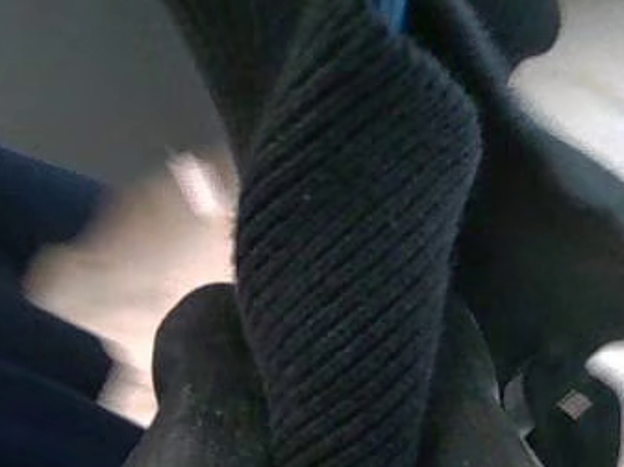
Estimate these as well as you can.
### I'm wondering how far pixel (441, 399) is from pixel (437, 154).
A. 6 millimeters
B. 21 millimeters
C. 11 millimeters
B

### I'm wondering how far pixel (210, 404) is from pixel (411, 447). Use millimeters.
17 millimeters

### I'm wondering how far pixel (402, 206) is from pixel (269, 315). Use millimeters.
14 millimeters

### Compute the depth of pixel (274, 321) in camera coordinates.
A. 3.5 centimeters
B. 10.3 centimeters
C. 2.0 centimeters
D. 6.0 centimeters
D

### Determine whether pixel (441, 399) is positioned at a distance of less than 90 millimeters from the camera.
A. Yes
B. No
A

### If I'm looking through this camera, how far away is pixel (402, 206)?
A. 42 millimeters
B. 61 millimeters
B

